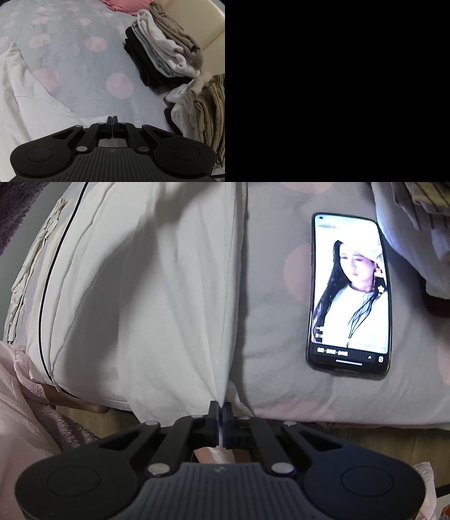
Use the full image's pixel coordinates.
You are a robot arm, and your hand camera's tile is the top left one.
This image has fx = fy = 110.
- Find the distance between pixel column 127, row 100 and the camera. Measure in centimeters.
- 22.3 centimeters
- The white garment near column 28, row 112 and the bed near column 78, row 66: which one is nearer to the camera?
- The white garment
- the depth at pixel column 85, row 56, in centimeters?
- 23.3 centimeters
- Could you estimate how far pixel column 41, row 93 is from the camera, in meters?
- 0.161 meters
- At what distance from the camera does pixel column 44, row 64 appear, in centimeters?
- 18.6 centimeters
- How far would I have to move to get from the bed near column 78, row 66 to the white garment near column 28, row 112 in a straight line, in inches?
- 5.6 inches
